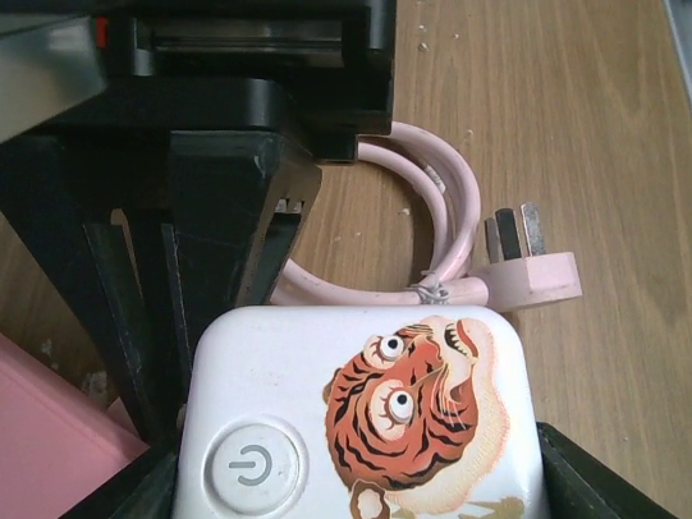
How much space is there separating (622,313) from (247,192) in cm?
17.2

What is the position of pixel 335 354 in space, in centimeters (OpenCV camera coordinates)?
(-0.2, 1.5, 8.0)

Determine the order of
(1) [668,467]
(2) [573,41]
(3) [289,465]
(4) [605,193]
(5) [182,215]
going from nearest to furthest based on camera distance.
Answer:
(3) [289,465] < (5) [182,215] < (1) [668,467] < (4) [605,193] < (2) [573,41]

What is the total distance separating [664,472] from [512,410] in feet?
0.47

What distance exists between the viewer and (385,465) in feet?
0.23

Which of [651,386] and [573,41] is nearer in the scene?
[651,386]

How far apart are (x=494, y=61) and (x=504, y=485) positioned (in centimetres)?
23.3

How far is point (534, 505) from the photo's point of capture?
6.9 centimetres

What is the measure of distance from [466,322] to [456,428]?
17 mm

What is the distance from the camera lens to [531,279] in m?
0.15

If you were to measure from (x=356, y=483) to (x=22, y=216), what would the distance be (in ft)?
0.27

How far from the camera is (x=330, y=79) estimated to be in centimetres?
10.3

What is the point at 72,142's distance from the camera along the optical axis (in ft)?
0.32

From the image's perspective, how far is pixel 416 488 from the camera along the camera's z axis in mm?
70

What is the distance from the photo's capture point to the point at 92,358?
0.571 ft

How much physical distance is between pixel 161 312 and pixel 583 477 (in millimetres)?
95

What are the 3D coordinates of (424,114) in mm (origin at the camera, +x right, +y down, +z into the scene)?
(36, -67, 235)

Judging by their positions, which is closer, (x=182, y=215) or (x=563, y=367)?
(x=182, y=215)

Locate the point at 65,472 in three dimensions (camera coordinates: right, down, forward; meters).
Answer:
(-0.060, 0.045, 0.106)

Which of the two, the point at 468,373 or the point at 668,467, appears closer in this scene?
the point at 468,373

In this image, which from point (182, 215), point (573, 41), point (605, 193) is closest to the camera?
point (182, 215)

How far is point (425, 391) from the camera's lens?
7.6cm

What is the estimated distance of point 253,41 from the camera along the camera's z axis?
94 mm
